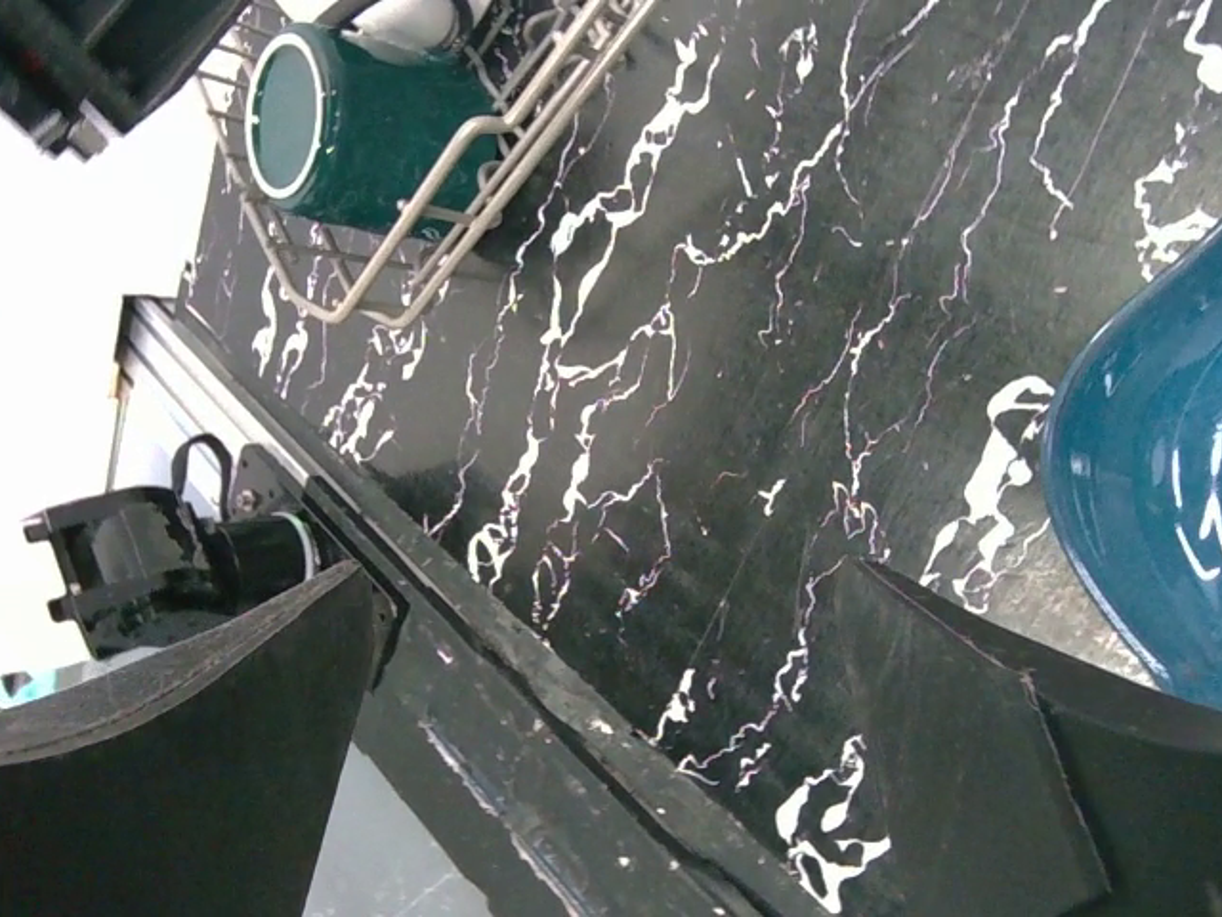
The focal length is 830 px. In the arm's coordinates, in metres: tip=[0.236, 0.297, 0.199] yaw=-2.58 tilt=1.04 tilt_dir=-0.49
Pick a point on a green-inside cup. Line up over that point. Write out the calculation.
Green-inside cup: at (356, 119)
Going straight down, the gripper lands at: (925, 506)
Gap right in the picture ≈ -0.206 m
Gap up in the picture ≈ 0.159 m
Picture right, in the arm's axes = (cos(yaw), sin(yaw)) = (cos(-2.58), sin(-2.58)) = (-0.846, -0.533)
Picture up, in the arm's axes = (-sin(yaw), cos(yaw)) = (0.533, -0.846)
Move = gap right × picture right + gap up × picture up = -0.206 × (-0.846, -0.533) + 0.159 × (0.533, -0.846) = (0.259, -0.025) m
New position = tip + move = (0.236, 0.297) + (0.259, -0.025) = (0.495, 0.272) m
Distance to move = √(0.259² + (-0.025)²) = 0.260 m
Lined up before moving (within 0.02 m)? 0.260 ≥ 0.02, so no
